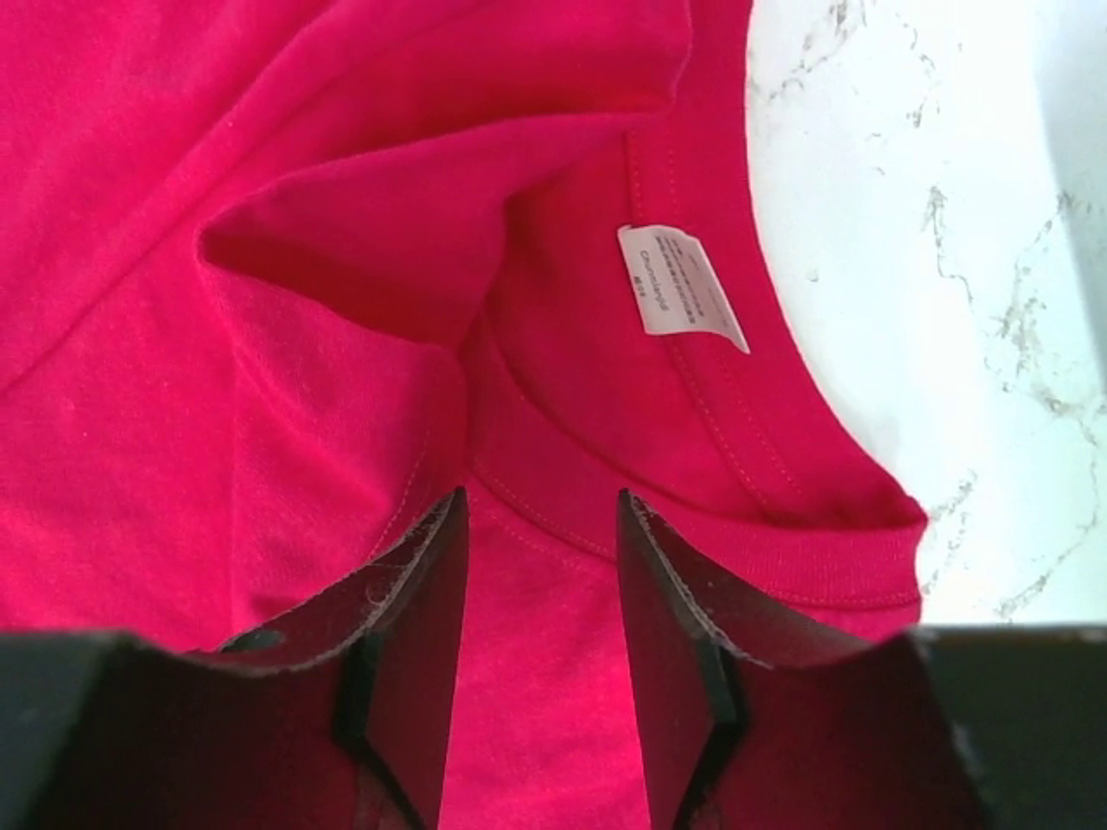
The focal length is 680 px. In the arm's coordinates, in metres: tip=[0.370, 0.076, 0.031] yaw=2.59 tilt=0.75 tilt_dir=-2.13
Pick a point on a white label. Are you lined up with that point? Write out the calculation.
White label: at (678, 289)
Where the gripper would land if lowered vertically: (541, 495)
Gap right in the image ~ 0.030 m
Gap up in the image ~ 0.048 m
Image right, in the arm's axes = (cos(yaw), sin(yaw)) = (cos(2.59), sin(2.59)) = (-0.852, 0.524)
Image up, in the arm's axes = (-sin(yaw), cos(yaw)) = (-0.524, -0.852)
Move = gap right * image right + gap up * image up = 0.030 * (-0.852, 0.524) + 0.048 * (-0.524, -0.852) = (-0.051, -0.025) m
Target = tip + move = (0.370, 0.076) + (-0.051, -0.025) = (0.319, 0.051) m
Length of the move = sqrt((-0.051)**2 + (-0.025)**2) = 0.057 m
Lined up (within 0.02 m)? 0.057 >= 0.02, so no
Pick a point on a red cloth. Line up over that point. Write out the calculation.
Red cloth: at (317, 293)
Where the gripper would land if lowered vertically: (541, 495)
Gap right in the image ~ -0.046 m
Gap up in the image ~ 0.048 m
Image right, in the arm's axes = (cos(yaw), sin(yaw)) = (cos(2.59), sin(2.59)) = (-0.852, 0.524)
Image up, in the arm's axes = (-sin(yaw), cos(yaw)) = (-0.524, -0.852)
Move = gap right * image right + gap up * image up = -0.046 * (-0.852, 0.524) + 0.048 * (-0.524, -0.852) = (0.014, -0.065) m
Target = tip + move = (0.370, 0.076) + (0.014, -0.065) = (0.384, 0.011) m
Length of the move = sqrt(0.014**2 + (-0.065)**2) = 0.066 m
Lined up before the move (within 0.02 m)? 0.066 >= 0.02, so no
